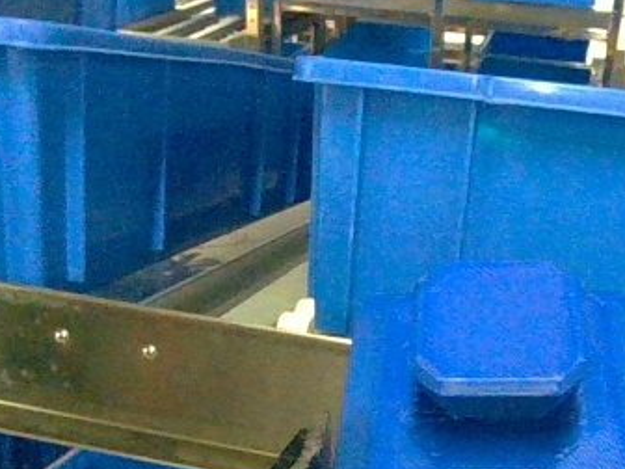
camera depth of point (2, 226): 48.4 centimetres
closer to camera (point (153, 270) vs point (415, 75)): point (415, 75)
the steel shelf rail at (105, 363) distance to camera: 46.1 centimetres
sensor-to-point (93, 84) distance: 49.3 centimetres
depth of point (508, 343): 7.5 centimetres
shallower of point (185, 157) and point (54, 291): point (54, 291)
